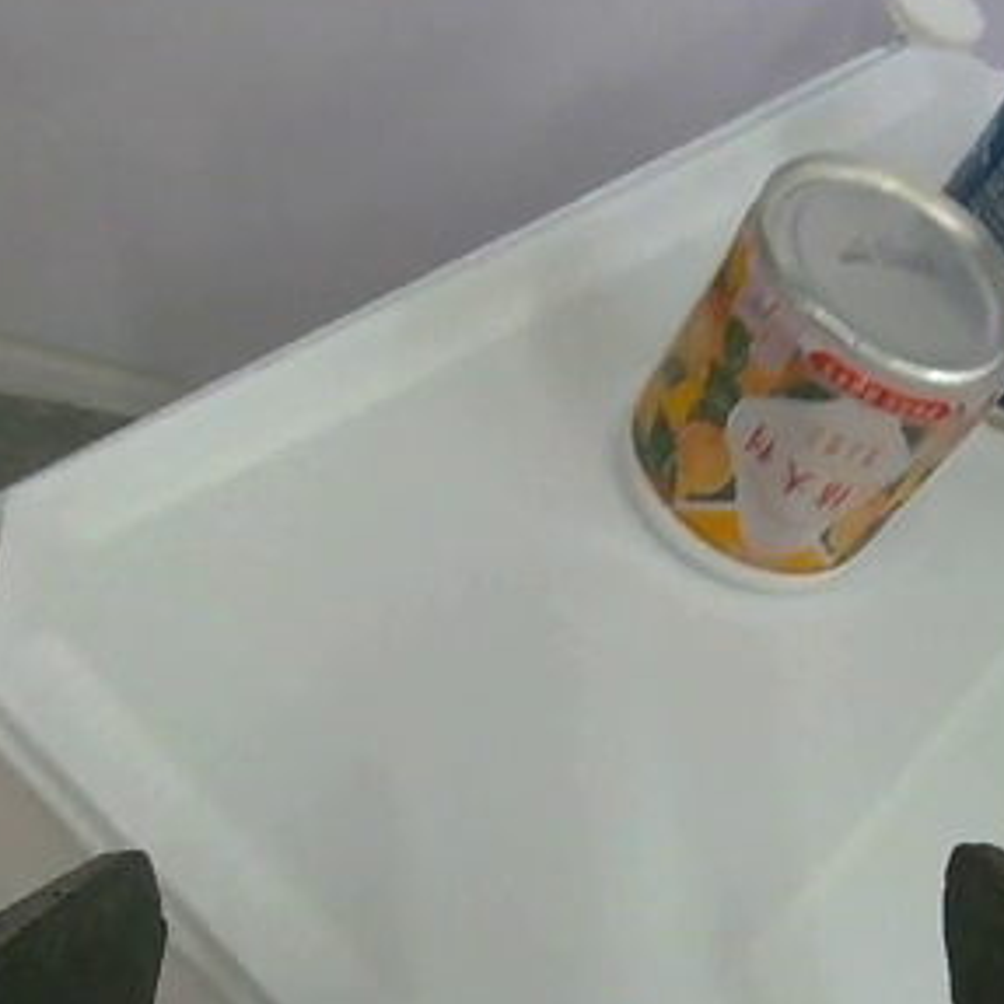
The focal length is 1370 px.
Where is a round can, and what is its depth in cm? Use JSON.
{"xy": [862, 323], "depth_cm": 26.4}
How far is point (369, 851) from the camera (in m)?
0.247
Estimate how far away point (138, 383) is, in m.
0.647
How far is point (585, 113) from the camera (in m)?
0.529
